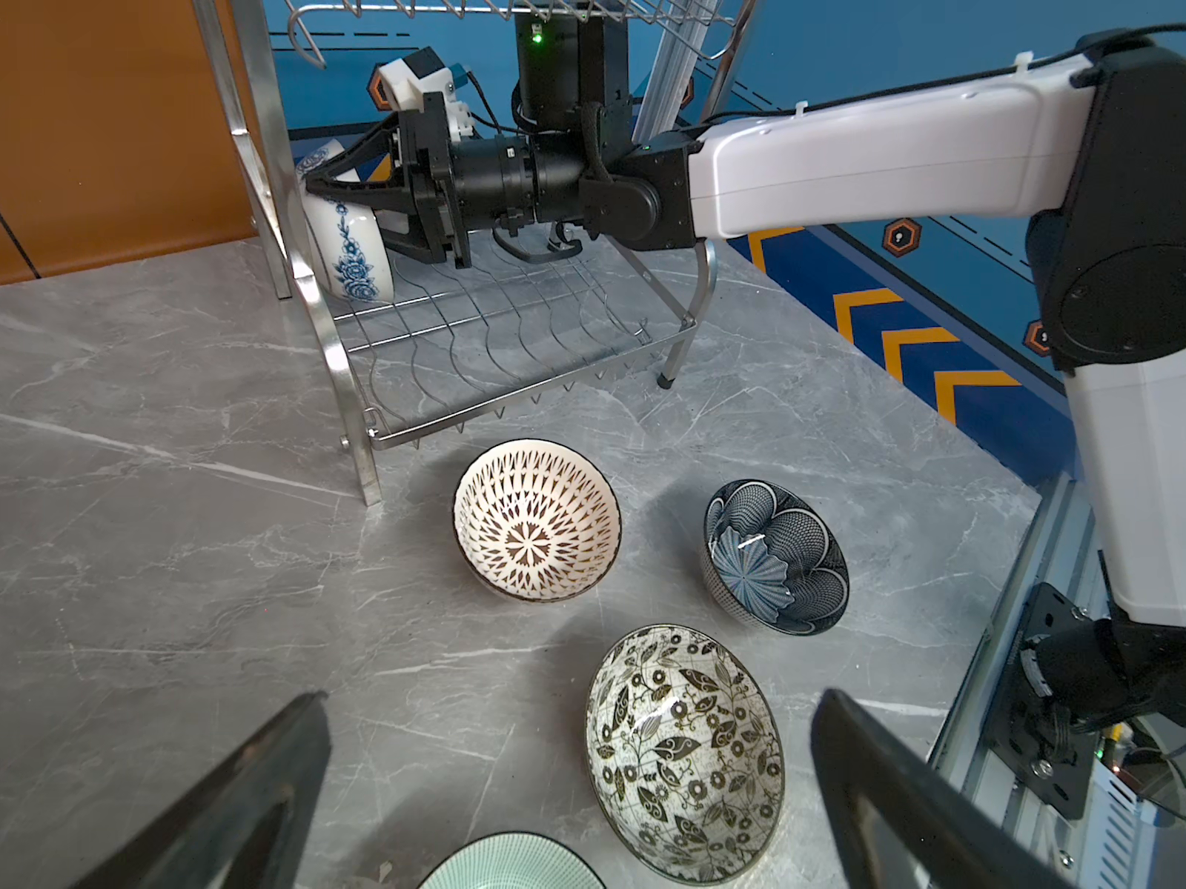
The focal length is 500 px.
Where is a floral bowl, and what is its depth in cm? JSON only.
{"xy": [680, 730], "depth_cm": 31.9}
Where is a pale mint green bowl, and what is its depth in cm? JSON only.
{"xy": [508, 859], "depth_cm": 23.5}
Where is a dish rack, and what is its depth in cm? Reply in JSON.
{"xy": [482, 335], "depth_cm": 50.1}
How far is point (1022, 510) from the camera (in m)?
0.545
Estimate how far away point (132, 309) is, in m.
0.419
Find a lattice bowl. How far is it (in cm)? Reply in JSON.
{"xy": [537, 507], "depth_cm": 38.1}
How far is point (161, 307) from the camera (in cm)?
42.8
